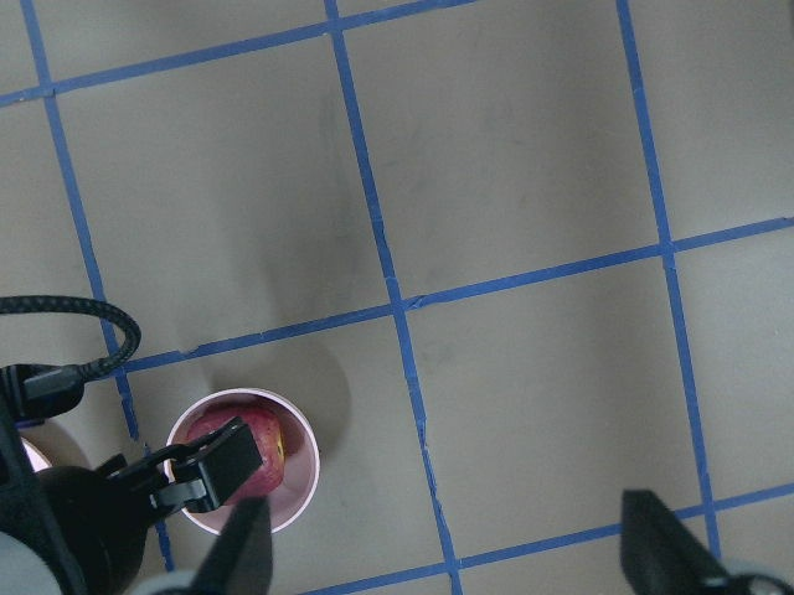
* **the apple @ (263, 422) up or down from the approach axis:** down
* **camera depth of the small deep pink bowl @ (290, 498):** 47.0 cm
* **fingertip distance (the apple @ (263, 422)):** 31.3 cm
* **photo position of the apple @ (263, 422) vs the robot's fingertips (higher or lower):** higher
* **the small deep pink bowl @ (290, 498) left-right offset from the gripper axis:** left: 10.3 cm
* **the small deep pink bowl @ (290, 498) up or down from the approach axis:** down
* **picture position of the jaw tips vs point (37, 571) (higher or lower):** higher
